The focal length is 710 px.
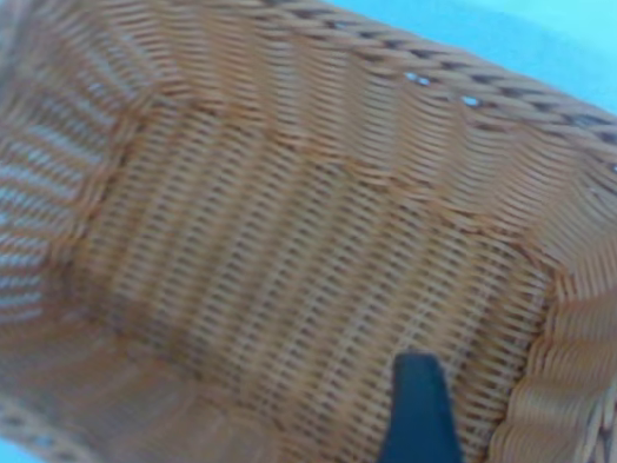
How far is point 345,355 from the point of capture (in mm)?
333

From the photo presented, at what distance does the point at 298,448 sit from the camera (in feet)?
1.044

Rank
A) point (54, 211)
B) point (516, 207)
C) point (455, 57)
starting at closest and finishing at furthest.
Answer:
point (455, 57)
point (516, 207)
point (54, 211)

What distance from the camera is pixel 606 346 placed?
0.803 ft

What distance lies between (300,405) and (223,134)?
0.452 feet

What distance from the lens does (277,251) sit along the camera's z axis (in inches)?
13.51

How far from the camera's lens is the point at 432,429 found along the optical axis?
0.099 metres

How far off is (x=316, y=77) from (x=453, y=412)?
156 millimetres

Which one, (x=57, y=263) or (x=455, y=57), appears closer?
(x=455, y=57)

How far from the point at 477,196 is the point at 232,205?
0.118 m

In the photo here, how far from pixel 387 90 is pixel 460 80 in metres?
0.035

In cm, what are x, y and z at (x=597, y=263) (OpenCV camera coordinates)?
(11.1, 1.2, 27.8)

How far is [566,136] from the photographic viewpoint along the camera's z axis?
246mm

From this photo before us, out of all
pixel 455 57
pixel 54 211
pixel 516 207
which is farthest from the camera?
pixel 54 211

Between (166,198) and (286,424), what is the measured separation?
0.126 m

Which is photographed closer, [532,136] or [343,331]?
[532,136]

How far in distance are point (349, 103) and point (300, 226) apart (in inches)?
2.75

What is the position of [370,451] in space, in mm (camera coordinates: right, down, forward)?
(28, 98, 322)

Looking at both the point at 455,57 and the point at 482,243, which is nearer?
the point at 455,57

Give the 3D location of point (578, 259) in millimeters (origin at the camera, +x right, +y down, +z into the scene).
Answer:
(109, 11, 292)

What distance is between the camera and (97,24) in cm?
32.4

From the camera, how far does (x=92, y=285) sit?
36.0 centimetres

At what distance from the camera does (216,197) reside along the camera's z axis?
1.163ft
